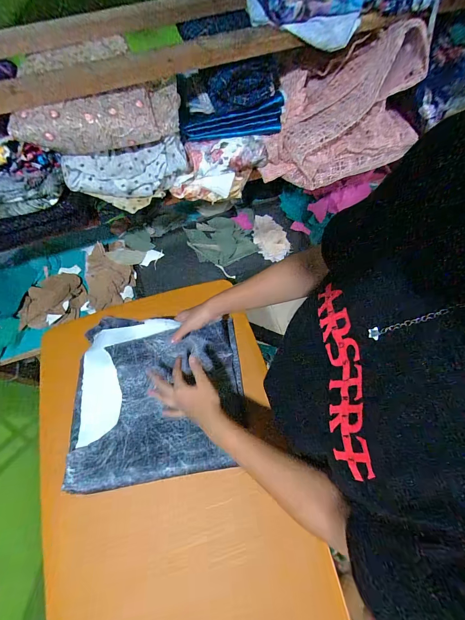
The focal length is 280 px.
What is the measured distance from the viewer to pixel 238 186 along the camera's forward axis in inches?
24.40

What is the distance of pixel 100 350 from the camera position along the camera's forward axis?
627 millimetres

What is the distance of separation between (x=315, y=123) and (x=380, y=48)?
0.147 metres

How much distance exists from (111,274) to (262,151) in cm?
50.7

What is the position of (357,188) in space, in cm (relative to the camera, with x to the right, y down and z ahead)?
(37.1, -36.2, 84.6)

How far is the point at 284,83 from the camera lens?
1.744 ft

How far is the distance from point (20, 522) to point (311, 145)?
51.88 inches

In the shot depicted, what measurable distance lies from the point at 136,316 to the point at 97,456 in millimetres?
305

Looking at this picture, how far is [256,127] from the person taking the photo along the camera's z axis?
538mm

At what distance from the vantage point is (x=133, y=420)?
56.6cm

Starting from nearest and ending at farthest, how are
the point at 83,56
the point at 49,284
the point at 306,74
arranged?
1. the point at 83,56
2. the point at 306,74
3. the point at 49,284

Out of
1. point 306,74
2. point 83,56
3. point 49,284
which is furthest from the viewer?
point 49,284

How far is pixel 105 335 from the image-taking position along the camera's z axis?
2.102ft

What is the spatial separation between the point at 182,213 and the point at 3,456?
980 millimetres

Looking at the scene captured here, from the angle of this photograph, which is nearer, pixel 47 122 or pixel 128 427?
pixel 47 122

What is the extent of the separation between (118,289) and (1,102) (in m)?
0.472

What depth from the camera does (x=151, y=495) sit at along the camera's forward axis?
521 mm

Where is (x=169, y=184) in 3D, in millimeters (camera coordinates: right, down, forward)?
(-120, -241, 545)

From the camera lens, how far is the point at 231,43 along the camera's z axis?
417 millimetres

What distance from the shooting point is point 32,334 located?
76.3cm

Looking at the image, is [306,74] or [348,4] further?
[306,74]

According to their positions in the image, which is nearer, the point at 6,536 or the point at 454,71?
the point at 454,71

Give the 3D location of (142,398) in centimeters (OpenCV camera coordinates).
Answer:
(-18.5, 18.2, 58.3)
